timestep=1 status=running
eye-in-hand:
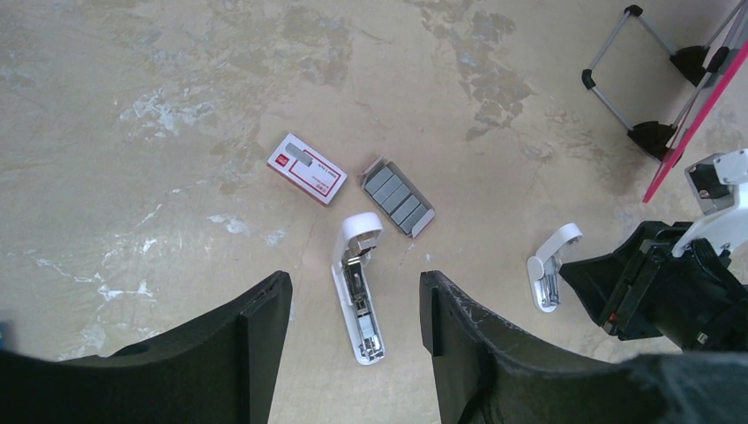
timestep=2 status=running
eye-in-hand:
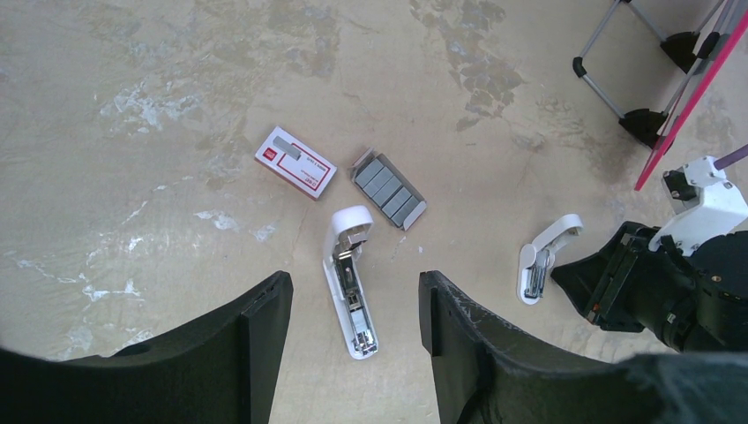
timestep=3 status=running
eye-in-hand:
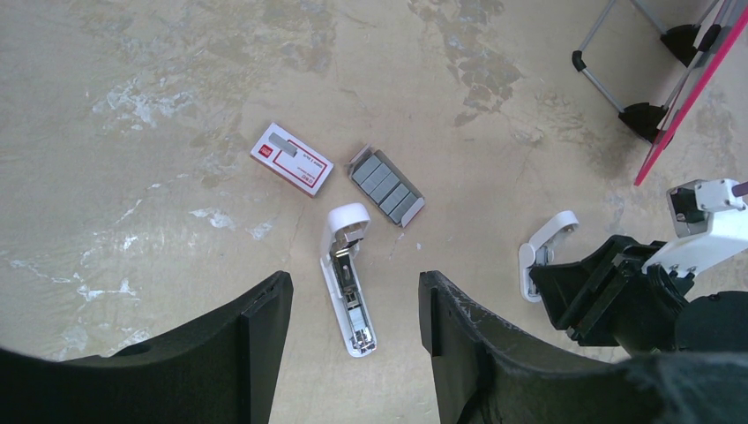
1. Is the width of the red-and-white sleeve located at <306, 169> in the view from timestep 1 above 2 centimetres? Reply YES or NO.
YES
